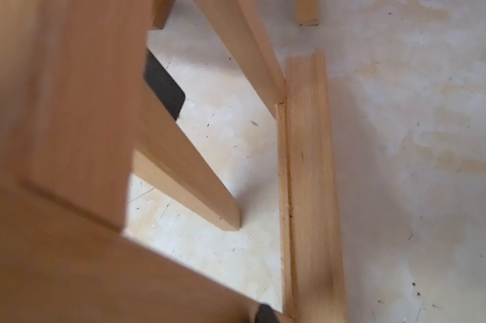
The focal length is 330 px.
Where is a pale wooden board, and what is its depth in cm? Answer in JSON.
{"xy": [319, 309], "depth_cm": 17.6}
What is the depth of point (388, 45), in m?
0.262
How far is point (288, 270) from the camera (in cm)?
18.9
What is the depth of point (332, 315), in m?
0.172
